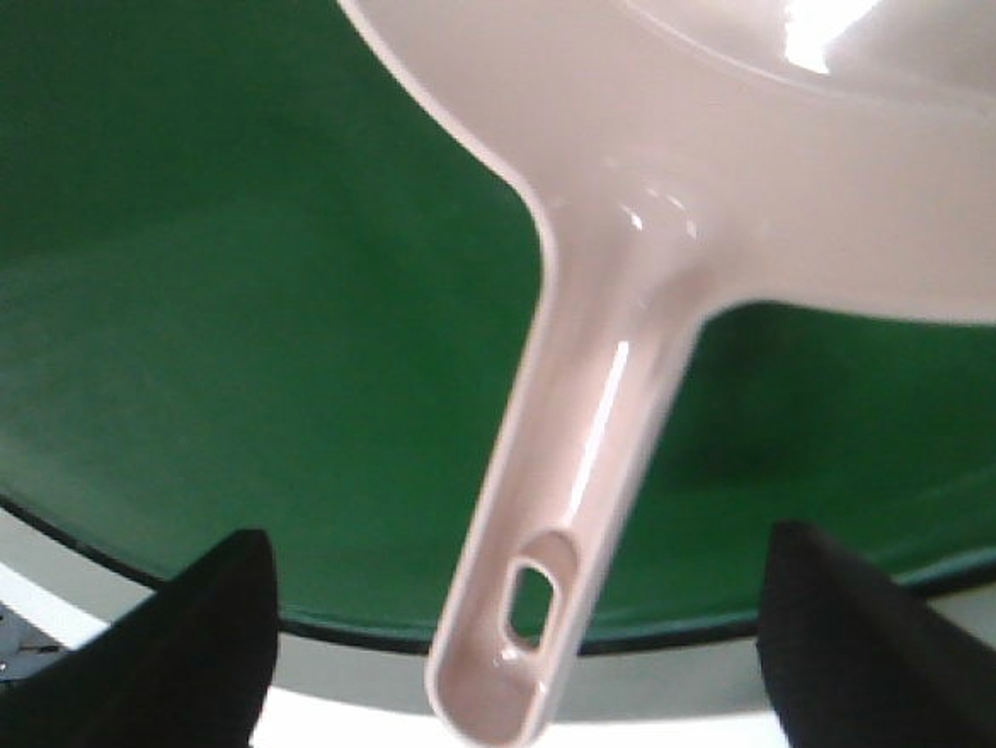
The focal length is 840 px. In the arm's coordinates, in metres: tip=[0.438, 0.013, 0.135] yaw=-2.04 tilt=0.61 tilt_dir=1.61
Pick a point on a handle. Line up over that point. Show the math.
Handle: at (572, 460)
Going straight down, the gripper lands at: (647, 412)
Error right in the picture ~ -0.012 m
Error up in the picture ~ -0.015 m
Picture right, in the arm's axes = (cos(yaw), sin(yaw)) = (cos(-2.04), sin(-2.04)) = (-0.452, -0.892)
Picture up, in the arm's axes = (-sin(yaw), cos(yaw)) = (0.892, -0.452)
Move = error right * picture right + error up * picture up = -0.012 * (-0.452, -0.892) + (-0.015) * (0.892, -0.452) = (-0.008, 0.017) m
Target = tip + move = (0.438, 0.013) + (-0.008, 0.017) = (0.430, 0.030) m
Distance to move = sqrt((-0.008)**2 + 0.017**2) = 0.019 m
Lined up before moving (within 0.02 m)? 0.019 < 0.02, so yes
